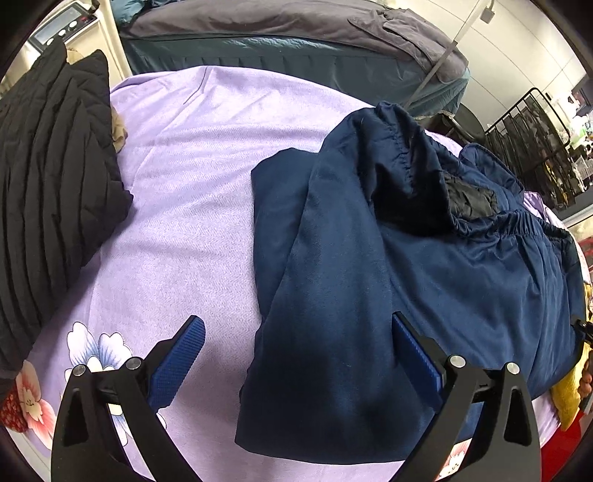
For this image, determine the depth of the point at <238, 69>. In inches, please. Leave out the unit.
10.3
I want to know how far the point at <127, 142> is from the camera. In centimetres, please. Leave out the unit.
19.5
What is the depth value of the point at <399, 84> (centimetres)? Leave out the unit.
52.2
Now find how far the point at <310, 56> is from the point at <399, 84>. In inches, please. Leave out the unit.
11.9
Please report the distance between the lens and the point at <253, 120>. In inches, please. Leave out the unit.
9.5
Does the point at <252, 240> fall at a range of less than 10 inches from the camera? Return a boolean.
True
